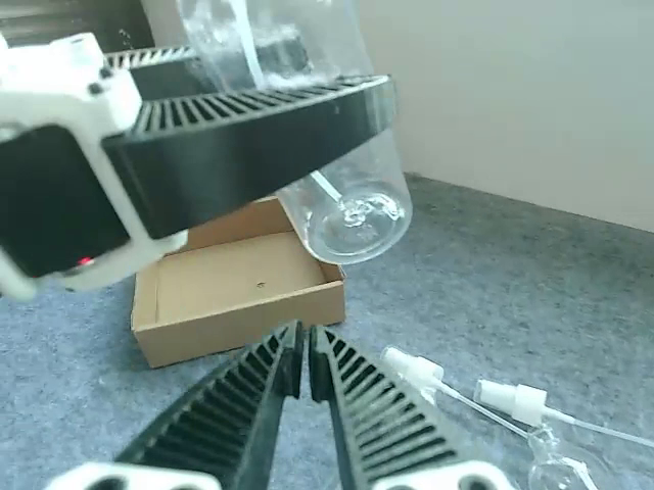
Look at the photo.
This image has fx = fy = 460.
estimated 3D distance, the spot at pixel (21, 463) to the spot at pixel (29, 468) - 0.7 centimeters
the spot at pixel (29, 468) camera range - 28.2 centimeters
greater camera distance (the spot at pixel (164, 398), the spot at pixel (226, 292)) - the spot at pixel (226, 292)
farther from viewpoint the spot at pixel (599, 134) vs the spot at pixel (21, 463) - the spot at pixel (599, 134)
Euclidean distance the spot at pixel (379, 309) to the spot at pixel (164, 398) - 17.4 centimeters
